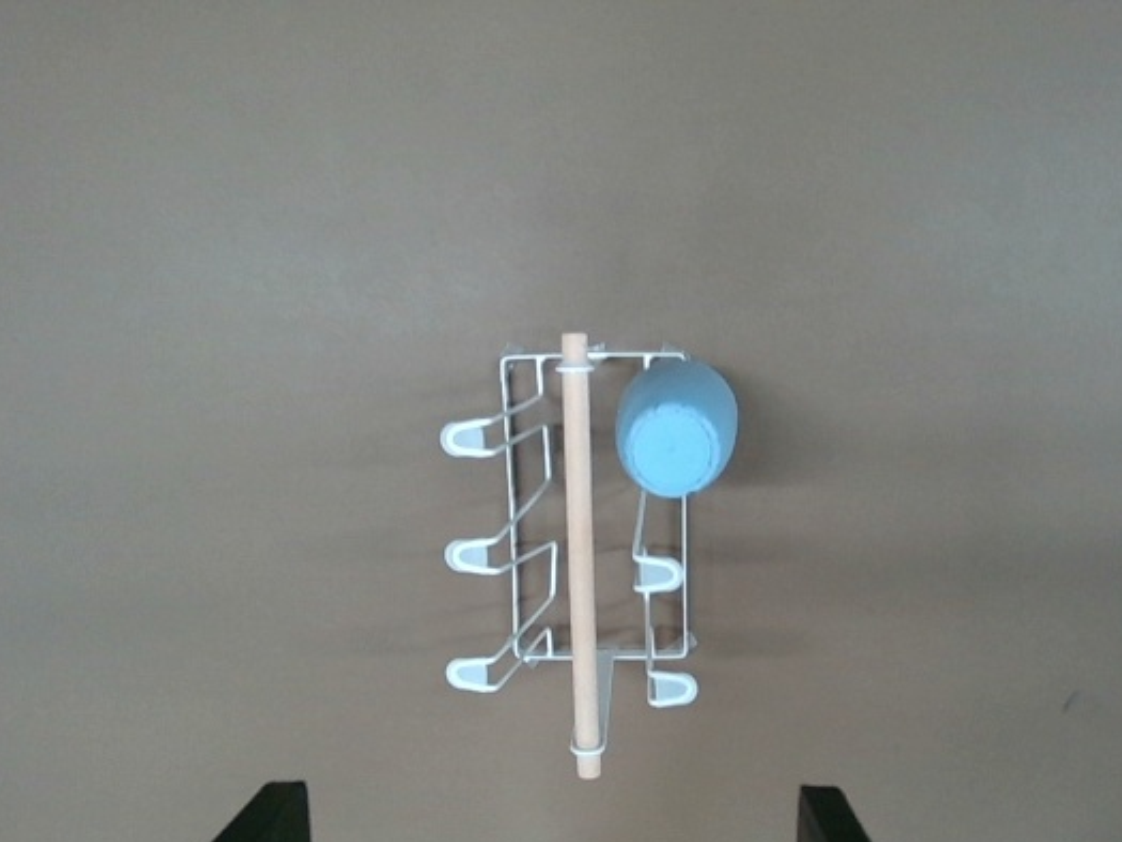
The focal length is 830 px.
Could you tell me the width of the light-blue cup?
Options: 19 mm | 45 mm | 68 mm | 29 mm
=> 68 mm
